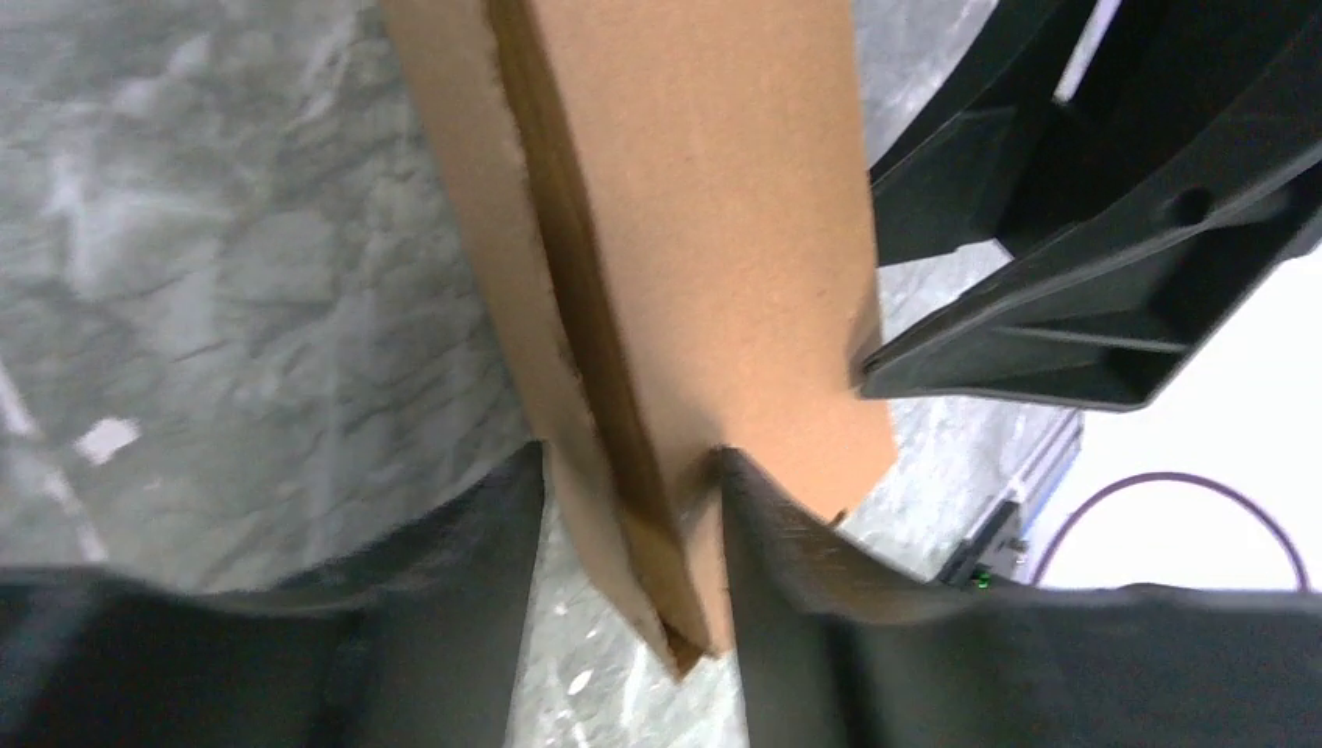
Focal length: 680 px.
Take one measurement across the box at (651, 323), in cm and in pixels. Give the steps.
Physical size ≈ 9.7 cm
Edge pixels: (501, 339), (877, 301)
Size in the image = √((877 - 501)² + (339 - 301)²) = 378 px
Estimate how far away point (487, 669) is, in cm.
9.9
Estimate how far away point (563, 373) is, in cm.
13.4
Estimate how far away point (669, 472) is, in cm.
13.8
